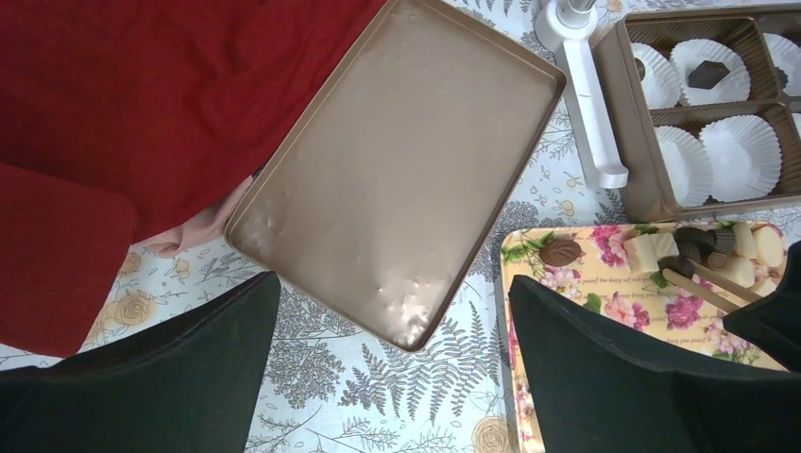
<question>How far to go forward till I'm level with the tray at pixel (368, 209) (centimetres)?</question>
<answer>About 17.5 centimetres, forward only.</answer>
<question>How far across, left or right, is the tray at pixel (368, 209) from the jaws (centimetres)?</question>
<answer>About 2.9 centimetres to the left.</answer>
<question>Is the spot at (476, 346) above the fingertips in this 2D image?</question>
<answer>No.</answer>
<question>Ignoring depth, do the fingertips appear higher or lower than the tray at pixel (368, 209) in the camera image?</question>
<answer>The fingertips are lower in the camera image.</answer>
